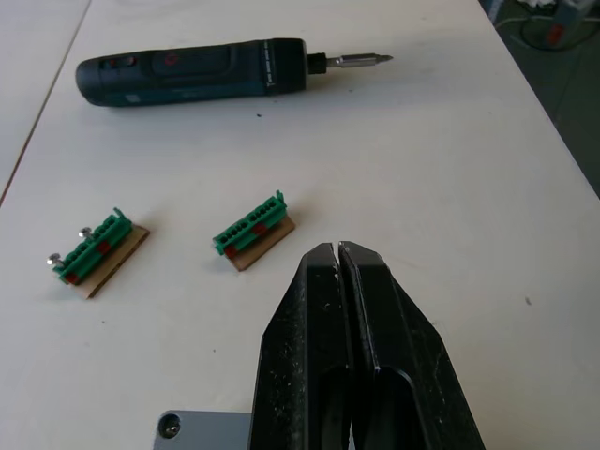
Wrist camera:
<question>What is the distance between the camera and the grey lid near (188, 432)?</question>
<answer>4.9 in</answer>
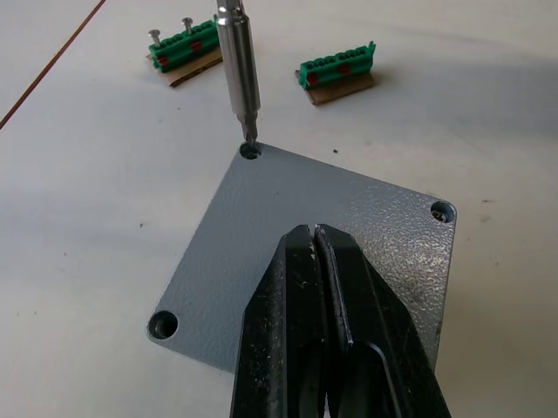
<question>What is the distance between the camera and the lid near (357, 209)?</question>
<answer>4.2 in</answer>
